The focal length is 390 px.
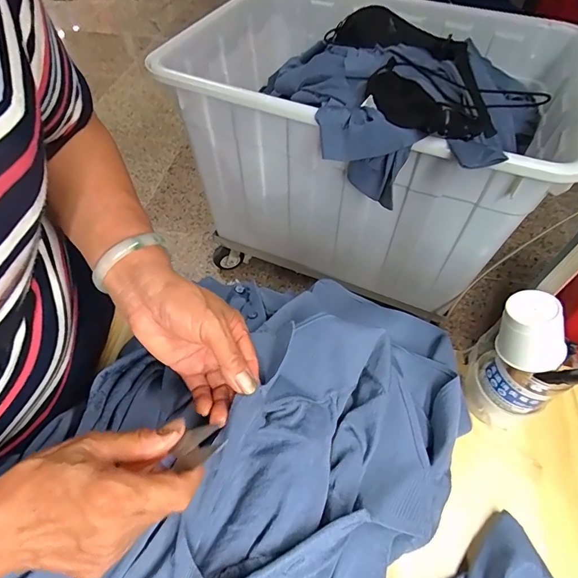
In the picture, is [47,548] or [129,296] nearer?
[47,548]

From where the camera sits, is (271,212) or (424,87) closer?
(424,87)

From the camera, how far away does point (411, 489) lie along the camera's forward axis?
0.36m

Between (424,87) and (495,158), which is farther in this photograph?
(424,87)

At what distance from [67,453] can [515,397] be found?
0.42m

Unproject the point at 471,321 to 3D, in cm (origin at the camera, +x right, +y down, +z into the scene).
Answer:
(65.0, 11.5, 139.4)

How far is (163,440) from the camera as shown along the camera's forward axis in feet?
0.87

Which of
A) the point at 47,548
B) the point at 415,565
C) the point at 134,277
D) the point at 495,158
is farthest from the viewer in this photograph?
the point at 495,158

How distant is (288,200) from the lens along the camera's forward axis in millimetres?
1031

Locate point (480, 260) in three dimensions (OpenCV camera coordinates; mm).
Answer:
(464, -70, 950)

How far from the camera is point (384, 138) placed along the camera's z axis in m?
0.71

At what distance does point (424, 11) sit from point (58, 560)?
153.4cm

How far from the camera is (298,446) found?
0.34 meters

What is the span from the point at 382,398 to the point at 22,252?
1.049 ft

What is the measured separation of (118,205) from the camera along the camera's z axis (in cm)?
33.0

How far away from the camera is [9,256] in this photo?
0.780 feet

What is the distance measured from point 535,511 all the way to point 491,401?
0.12m

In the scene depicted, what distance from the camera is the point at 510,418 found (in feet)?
1.55

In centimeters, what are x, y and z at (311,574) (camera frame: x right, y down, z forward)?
(1.7, 21.7, 30.1)

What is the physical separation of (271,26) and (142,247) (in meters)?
1.21

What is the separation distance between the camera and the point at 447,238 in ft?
3.08

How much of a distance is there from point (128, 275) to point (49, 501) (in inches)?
6.23

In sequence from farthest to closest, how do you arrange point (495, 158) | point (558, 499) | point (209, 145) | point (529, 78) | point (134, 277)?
point (529, 78)
point (209, 145)
point (495, 158)
point (558, 499)
point (134, 277)
